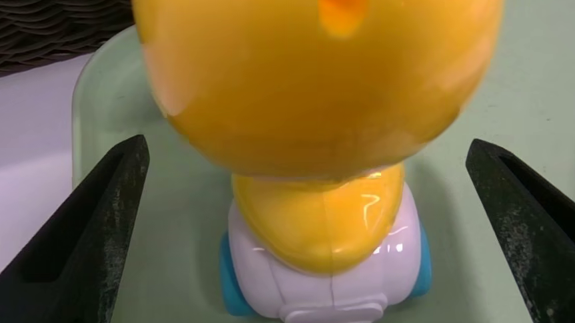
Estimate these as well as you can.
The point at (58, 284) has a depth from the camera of 7.0 centimeters.
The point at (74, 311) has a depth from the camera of 7.2 centimeters.
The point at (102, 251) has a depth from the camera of 8.6 centimeters.
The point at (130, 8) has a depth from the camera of 16.7 centimeters.
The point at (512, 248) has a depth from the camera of 10.2 centimeters.
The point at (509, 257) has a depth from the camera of 10.3 centimeters.
